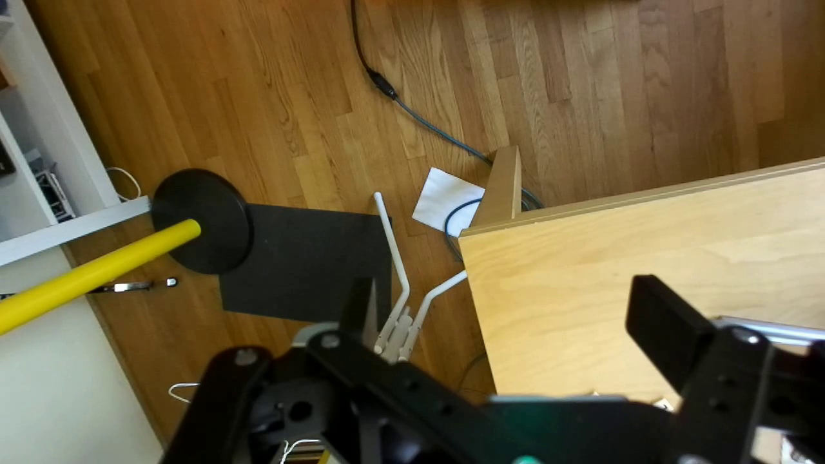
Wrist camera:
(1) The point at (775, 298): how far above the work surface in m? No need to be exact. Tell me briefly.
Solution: Its height is 0.00 m.
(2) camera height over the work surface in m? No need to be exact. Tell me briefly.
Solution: It's 0.54 m up.
